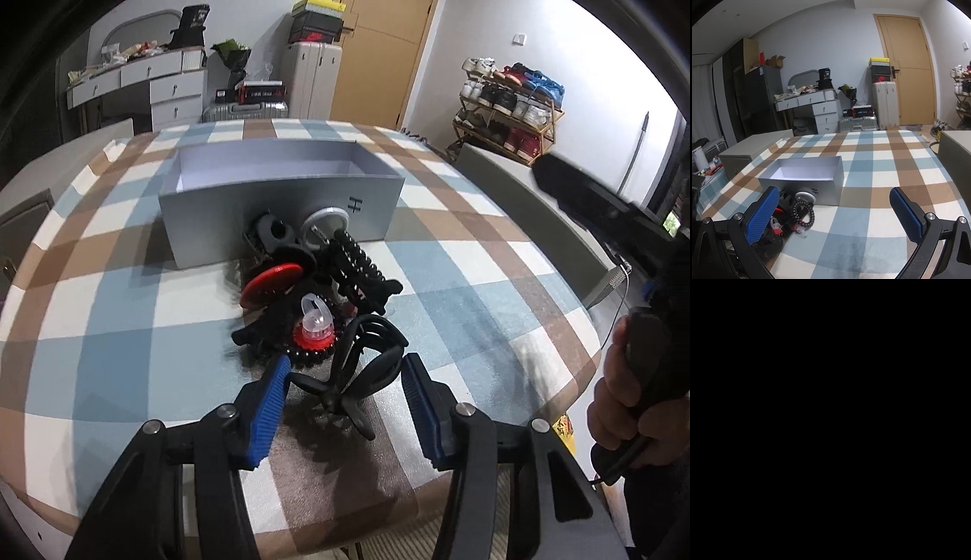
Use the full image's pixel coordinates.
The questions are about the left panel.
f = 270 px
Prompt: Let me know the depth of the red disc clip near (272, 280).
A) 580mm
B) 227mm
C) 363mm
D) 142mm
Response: D

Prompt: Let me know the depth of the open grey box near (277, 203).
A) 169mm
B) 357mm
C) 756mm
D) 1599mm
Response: A

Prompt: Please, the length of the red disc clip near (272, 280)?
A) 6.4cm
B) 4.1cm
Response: B

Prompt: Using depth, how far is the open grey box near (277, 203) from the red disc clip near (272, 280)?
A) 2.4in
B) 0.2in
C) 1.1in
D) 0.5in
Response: A

